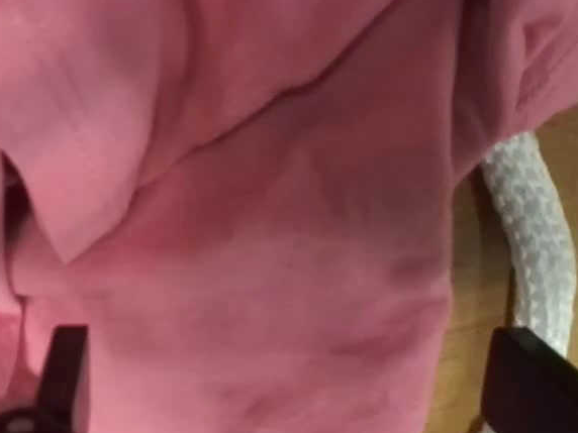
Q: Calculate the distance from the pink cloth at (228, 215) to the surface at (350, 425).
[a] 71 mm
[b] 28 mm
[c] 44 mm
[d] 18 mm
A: a
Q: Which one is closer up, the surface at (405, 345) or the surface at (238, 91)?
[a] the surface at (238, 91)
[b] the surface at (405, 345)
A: a
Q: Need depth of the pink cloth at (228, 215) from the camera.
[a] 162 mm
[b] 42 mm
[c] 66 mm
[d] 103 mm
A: a
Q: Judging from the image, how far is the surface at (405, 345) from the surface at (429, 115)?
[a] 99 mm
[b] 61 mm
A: b
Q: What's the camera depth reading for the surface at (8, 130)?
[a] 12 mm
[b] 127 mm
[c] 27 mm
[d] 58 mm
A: b
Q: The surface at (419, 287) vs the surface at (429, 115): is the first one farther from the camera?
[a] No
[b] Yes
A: b
